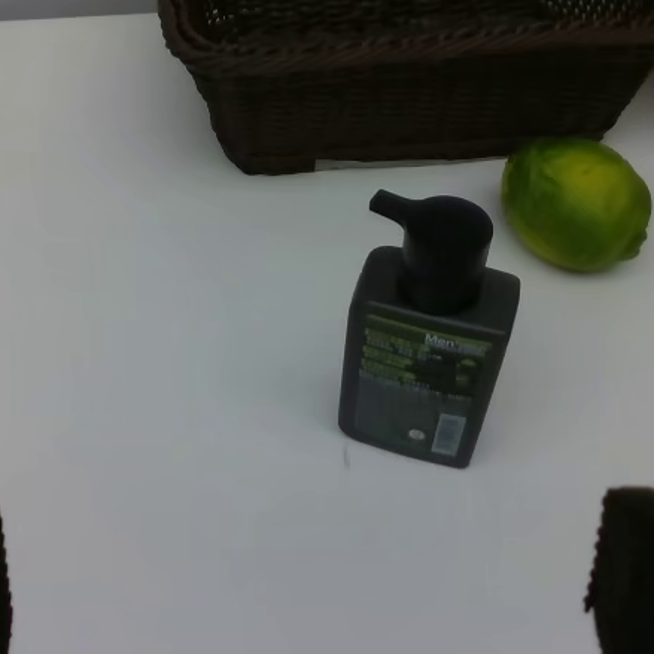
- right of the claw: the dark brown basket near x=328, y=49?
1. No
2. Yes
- 2
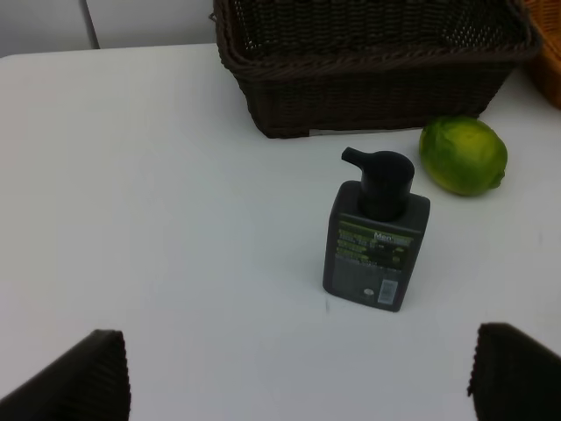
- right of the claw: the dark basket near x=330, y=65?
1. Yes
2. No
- 1
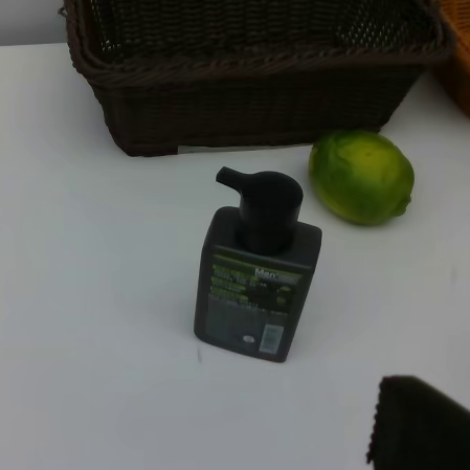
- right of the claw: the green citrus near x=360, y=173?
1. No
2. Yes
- 2
